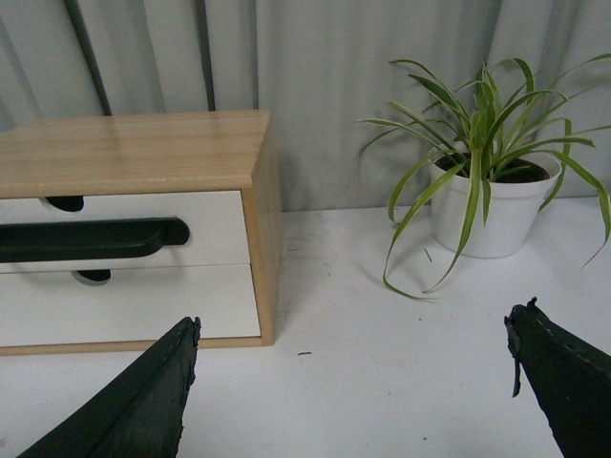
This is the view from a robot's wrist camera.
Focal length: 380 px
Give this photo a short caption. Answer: A wooden drawer unit and a potted plant on a white surface.
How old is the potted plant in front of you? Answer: You can't tell the plant's age from a photo.
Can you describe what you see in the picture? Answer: You see a white surface with a wood-topped unit with white drawer fronts on the left, a leafy green plant in a white pot on the right, grey curtains behind them, and two dark gripper fingers at the bottom edges.
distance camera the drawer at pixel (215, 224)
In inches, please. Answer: 13.8 inches
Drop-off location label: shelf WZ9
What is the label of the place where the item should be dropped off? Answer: The drop-off label is shelf WZ9.
